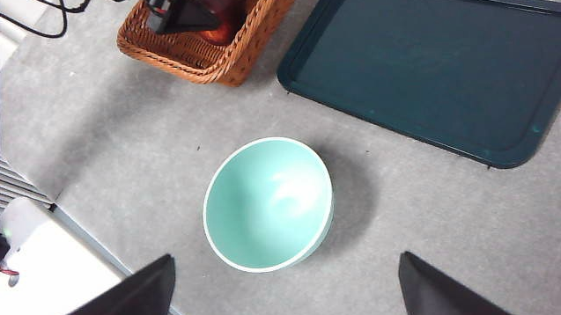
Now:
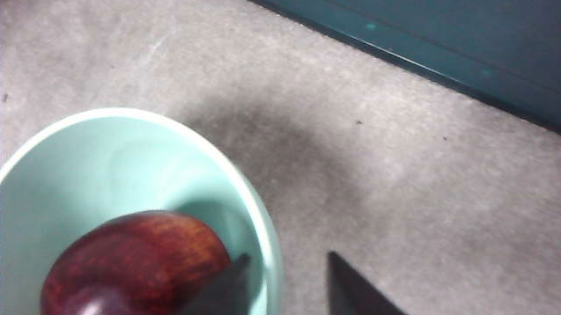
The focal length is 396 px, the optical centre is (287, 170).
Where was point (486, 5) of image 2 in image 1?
[419, 102]
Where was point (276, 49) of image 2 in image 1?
[330, 122]
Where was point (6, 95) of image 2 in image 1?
[199, 147]
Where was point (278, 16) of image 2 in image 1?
[332, 109]
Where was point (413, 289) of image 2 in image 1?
[390, 219]
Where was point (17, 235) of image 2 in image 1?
[219, 194]
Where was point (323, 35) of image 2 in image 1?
[352, 116]
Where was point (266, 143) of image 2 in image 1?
[325, 162]
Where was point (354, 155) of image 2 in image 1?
[365, 164]
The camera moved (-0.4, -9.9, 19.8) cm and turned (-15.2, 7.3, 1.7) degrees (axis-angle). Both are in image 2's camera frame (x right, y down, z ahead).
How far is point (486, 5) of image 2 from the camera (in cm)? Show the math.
Match in image 1: (419, 102)
Lens distortion: small
Without the rotation = (419, 102) rotated by (15.2, -7.3, -1.7) degrees = (370, -13)
Shift in x = 370 - 486 = -116 px
Pixels from centre = 370 - 287 = 83 px
Depth = (focal length * move right - pixels from centre * move ahead) / shift = (396 * (-0.4) - 83 * 19.8) / (-116) = (-158.4 - 1643.4) / (-116) = -1801.8 / (-116) = 15.5 cm
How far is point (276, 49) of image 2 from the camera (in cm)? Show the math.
Match in image 1: (330, 122)
Lens distortion: small
Without the rotation = (330, 122) rotated by (15.2, -7.3, -1.7) degrees = (277, 9)
Shift in y = 9 - 49 = -40 px
Pixels from centre = 9 - 170 = -161 px
Depth = (focal length * move down - pixels from centre * move ahead) / shift = (396 * (-9.9) - (-161) * 19.8) / (-40) = (-3920.4 - (-3187.8)) / (-40) = -732.6 / (-40) = 18.3 cm
